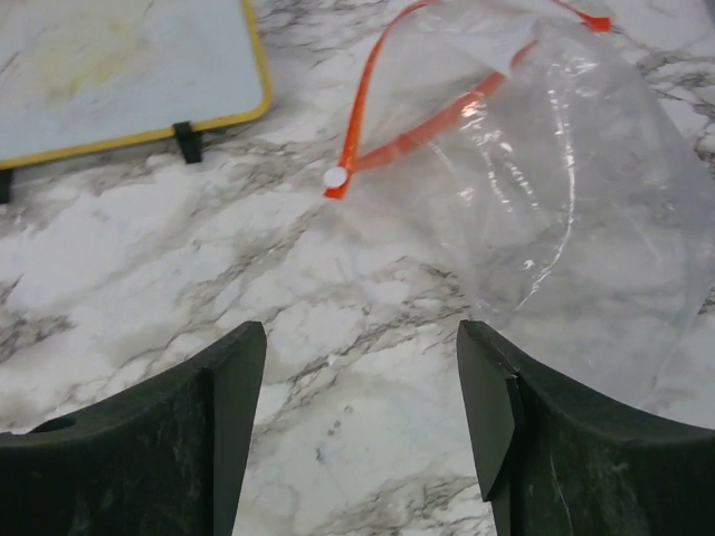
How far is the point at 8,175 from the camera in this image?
0.378 m

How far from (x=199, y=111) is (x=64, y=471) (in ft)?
1.104

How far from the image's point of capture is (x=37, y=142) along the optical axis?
1.162 feet

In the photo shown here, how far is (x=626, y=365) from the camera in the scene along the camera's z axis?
1.101 feet

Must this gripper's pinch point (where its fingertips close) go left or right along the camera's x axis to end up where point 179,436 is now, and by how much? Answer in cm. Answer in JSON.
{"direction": "left", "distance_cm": 3.3}

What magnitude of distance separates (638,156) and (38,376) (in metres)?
0.478

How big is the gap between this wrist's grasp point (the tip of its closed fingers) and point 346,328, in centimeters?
20.3

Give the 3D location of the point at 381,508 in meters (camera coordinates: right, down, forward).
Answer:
(0.016, 0.162, 0.323)

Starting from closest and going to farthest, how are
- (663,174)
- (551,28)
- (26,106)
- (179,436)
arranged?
(179,436) < (551,28) < (26,106) < (663,174)

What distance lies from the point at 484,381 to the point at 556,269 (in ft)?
0.861

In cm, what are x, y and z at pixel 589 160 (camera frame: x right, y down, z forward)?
(18.3, -8.5, 37.1)

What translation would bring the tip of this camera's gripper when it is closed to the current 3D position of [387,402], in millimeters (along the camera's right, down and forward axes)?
(19, 75, 189)

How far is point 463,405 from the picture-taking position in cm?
33.4

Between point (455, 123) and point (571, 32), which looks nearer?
point (571, 32)

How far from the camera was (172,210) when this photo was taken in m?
0.375

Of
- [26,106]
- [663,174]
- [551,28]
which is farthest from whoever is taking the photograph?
[663,174]

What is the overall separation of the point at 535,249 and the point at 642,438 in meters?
0.317

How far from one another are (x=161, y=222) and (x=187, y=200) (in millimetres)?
25

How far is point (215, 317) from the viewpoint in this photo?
1.168 feet

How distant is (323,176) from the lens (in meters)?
0.376

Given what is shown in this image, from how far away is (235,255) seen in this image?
1.200 ft

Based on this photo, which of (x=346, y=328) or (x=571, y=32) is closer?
(x=571, y=32)

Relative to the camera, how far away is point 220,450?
0.109 meters

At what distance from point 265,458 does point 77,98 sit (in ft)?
0.916

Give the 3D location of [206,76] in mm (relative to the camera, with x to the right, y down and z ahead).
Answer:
(-105, -134, 344)

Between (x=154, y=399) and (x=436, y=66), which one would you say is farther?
(x=436, y=66)

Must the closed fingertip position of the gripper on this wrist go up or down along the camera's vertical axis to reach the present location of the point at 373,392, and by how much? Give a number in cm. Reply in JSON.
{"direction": "down", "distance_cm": 6.8}
